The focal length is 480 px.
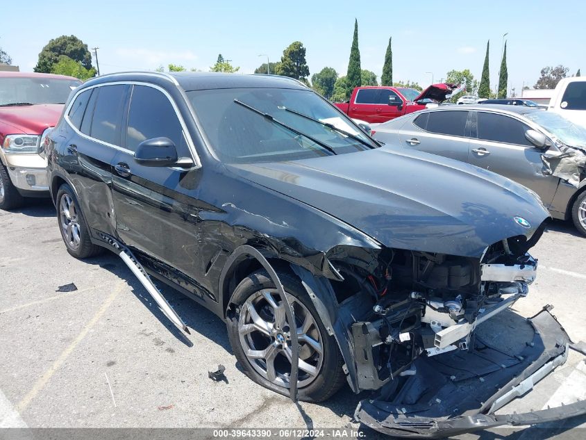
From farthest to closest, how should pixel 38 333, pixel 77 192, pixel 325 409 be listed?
1. pixel 77 192
2. pixel 38 333
3. pixel 325 409

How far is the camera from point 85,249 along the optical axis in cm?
523

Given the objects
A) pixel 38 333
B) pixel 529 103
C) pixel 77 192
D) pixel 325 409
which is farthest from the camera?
pixel 529 103

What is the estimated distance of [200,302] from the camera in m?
3.48

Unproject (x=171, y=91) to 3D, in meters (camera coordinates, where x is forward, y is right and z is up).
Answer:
(3.62, -0.92, 0.97)

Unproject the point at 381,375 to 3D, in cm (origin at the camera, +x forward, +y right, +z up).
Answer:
(246, 45, -80)

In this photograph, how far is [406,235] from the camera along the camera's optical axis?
7.96 ft

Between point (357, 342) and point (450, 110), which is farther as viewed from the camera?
point (450, 110)

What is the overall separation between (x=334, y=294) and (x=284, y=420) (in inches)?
34.3

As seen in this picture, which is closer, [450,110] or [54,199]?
[54,199]

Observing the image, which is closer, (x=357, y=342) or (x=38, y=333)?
(x=357, y=342)

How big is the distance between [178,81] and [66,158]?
1.96 m

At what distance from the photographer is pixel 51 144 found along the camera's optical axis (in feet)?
17.5

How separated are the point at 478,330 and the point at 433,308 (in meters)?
1.05

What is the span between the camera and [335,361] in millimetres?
2637

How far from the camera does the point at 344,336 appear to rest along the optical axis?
2473mm

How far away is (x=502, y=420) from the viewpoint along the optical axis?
2.26 metres

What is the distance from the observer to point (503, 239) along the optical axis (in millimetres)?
2616

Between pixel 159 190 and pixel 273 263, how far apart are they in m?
1.19

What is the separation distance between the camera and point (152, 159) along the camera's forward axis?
3.16 meters

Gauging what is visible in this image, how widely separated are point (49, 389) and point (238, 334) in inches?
51.3

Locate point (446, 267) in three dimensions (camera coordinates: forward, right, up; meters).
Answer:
(2.55, 0.81, -0.25)

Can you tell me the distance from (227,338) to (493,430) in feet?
6.55
